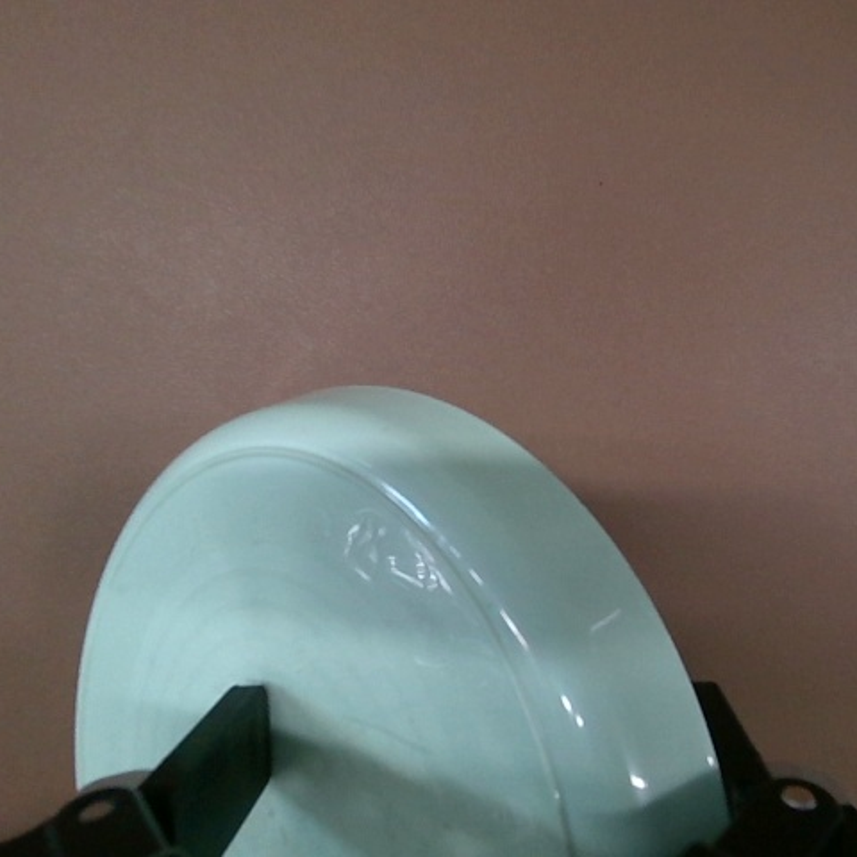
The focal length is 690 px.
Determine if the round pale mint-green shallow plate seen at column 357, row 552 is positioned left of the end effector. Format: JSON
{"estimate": true}

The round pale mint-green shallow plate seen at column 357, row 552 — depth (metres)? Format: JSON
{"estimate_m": 0.121}

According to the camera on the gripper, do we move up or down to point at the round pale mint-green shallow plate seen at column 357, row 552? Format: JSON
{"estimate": "up"}

